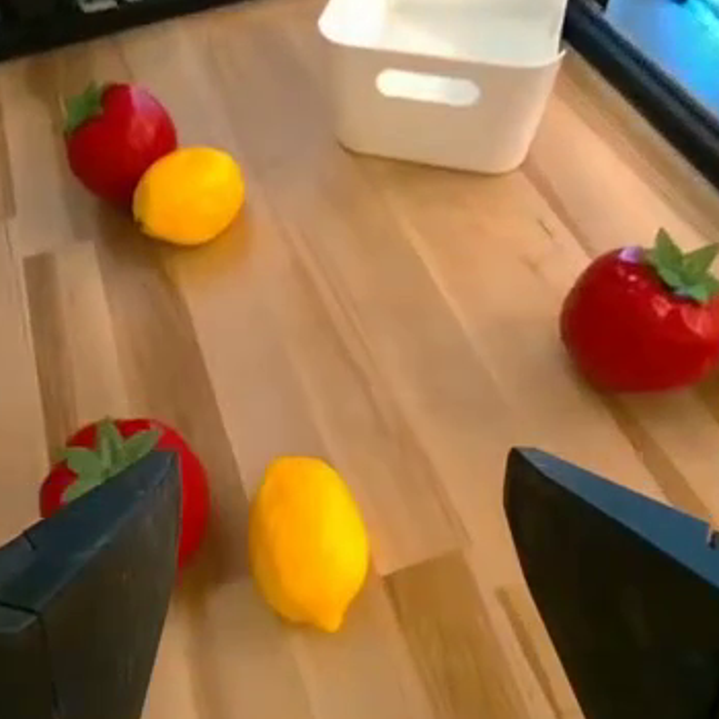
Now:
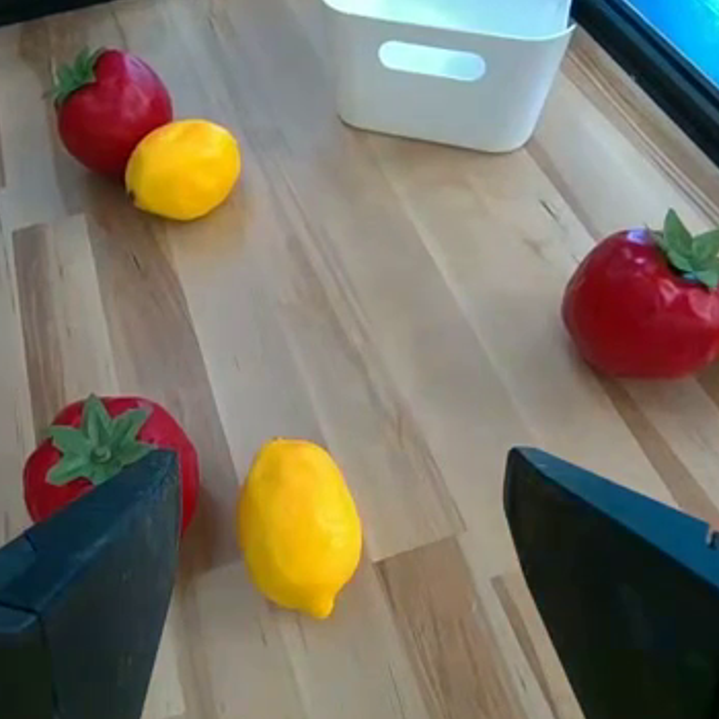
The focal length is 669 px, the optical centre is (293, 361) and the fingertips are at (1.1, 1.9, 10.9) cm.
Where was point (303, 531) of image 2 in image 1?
[310, 544]
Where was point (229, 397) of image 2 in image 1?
[236, 417]
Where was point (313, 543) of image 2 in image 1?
[320, 556]
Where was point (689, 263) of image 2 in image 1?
[680, 280]
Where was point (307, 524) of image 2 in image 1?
[313, 538]
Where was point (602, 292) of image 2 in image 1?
[598, 309]
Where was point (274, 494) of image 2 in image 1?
[281, 509]
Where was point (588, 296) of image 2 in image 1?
[584, 313]
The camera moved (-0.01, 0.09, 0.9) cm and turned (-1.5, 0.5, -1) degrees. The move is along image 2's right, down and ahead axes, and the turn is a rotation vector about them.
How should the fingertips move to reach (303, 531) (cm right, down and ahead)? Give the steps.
Match in image 1: (310, 544)
Lens distortion: small
Without the rotation = (310, 544) rotated by (1.5, -0.5, 1) degrees = (301, 525)
Disparity in y = 525 - 531 = -6 px, too small to triangulate
Estimated depth: about 24.4 cm
Right of the camera = (x - centre x) * depth / focal length = (303 - 293) * 24.4 / 669 = 0.4 cm
Down from the camera = (y - centre y) * depth / focal length = (531 - 361) * 24.4 / 669 = 6.2 cm
Offset = (right, down, depth) - fingertips = (0.4, 6.2, 24.4) - (1.1, 1.9, 10.9) = (-0.7, 4.3, 13.5) cm
Would the fingertips close on that exact spot? no
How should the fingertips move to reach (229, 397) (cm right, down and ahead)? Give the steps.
Match in image 1: (236, 417)
Lens distortion: small
Without the rotation = (236, 417) rotated by (1.5, -0.5, 1) degrees = (229, 398)
Disparity in y = 398 - 397 = 1 px, too small to triangulate
Estimated depth: about 32.6 cm
Right of the camera = (x - centre x) * depth / focal length = (229 - 293) * 32.6 / 669 = -3.1 cm
Down from the camera = (y - centre y) * depth / focal length = (397 - 361) * 32.6 / 669 = 1.8 cm
Offset = (right, down, depth) - fingertips = (-3.1, 1.8, 32.6) - (1.1, 1.9, 10.9) = (-4.2, -0.1, 21.7) cm
Would the fingertips close on that exact spot? no
